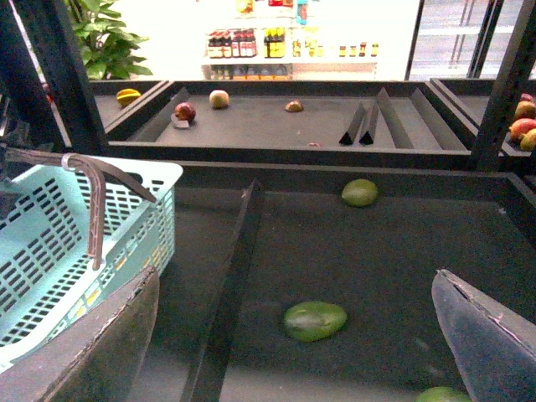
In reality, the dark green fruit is 6.0 cm wide.
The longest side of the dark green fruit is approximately 9.9 cm.
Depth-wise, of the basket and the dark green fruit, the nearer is the dark green fruit.
